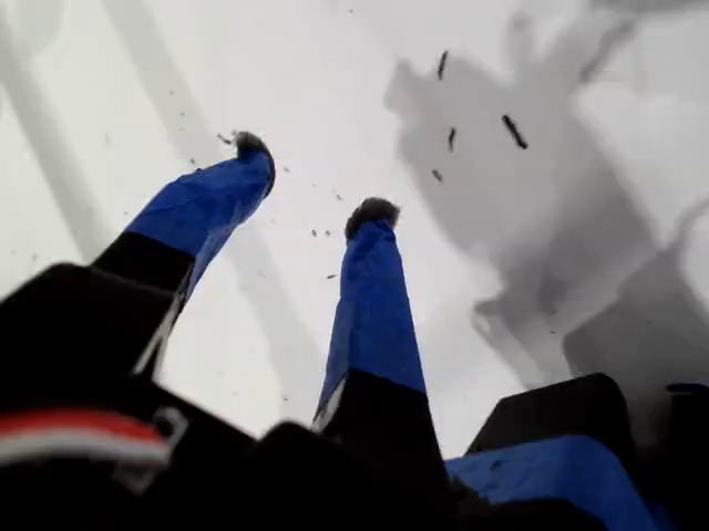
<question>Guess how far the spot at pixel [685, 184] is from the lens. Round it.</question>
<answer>About 0.19 meters</answer>
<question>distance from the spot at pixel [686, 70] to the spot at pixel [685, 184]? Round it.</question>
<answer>About 0.04 meters</answer>
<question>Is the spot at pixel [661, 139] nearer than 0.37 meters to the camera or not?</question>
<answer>Yes</answer>
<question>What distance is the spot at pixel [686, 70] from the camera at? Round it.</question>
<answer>About 0.18 meters</answer>
